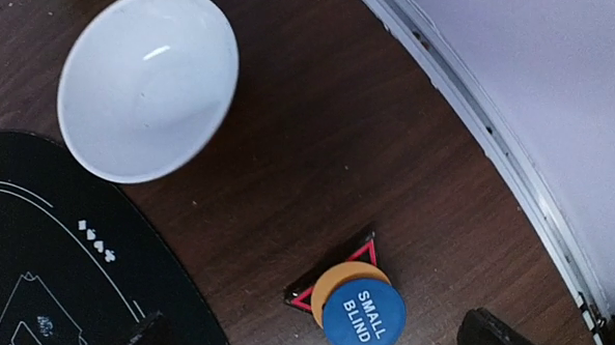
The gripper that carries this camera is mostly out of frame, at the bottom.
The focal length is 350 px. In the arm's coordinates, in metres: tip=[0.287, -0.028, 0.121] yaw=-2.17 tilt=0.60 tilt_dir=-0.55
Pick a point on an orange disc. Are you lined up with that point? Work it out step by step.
Orange disc: at (344, 272)
Going straight down, the gripper lands at: (323, 278)
Gap right in the picture ≈ 0.013 m
Gap up in the picture ≈ 0.003 m
Picture right, in the arm's axes = (cos(yaw), sin(yaw)) = (cos(-2.17), sin(-2.17)) = (-0.564, -0.826)
Picture up, in the arm's axes = (-sin(yaw), cos(yaw)) = (0.826, -0.564)
Move = gap right × picture right + gap up × picture up = 0.013 × (-0.564, -0.826) + 0.003 × (0.826, -0.564) = (-0.005, -0.012) m
New position = tip + move = (0.287, -0.028) + (-0.005, -0.012) = (0.282, -0.040) m
Length of the move = √((-0.005)² + (-0.012)²) = 0.013 m
Lined up (within 0.02 m)? 0.013 < 0.02, so yes
